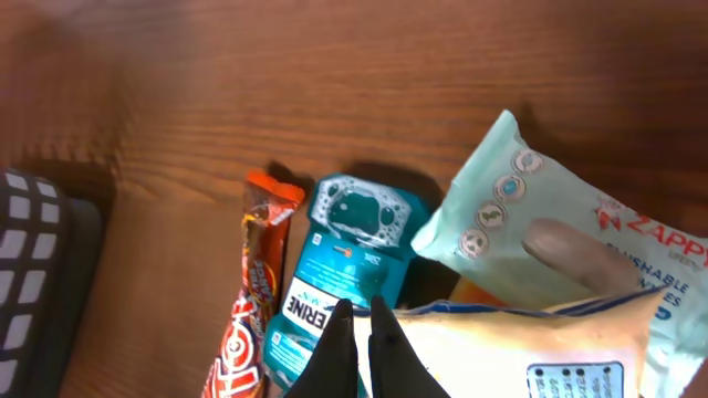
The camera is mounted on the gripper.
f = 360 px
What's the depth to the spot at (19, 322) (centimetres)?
28.4

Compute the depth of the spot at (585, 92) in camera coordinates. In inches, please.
8.3

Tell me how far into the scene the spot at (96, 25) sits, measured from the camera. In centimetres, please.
43.2

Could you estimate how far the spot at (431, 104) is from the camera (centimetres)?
24.5

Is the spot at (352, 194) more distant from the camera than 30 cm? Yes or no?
No.

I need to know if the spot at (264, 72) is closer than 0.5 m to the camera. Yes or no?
Yes.

